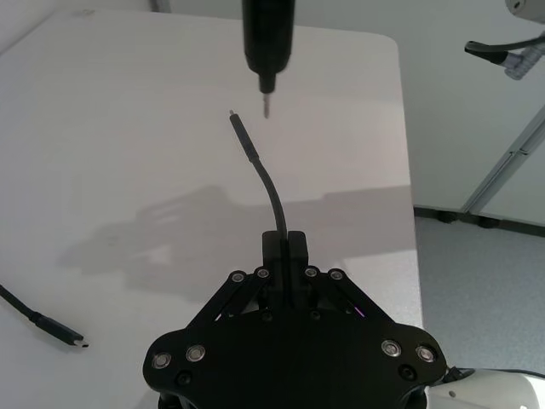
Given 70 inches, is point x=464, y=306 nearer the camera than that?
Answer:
yes
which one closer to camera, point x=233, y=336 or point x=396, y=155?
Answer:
point x=233, y=336
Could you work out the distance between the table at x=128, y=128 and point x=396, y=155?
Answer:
10.5 inches
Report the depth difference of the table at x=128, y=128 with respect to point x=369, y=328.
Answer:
8.8 inches
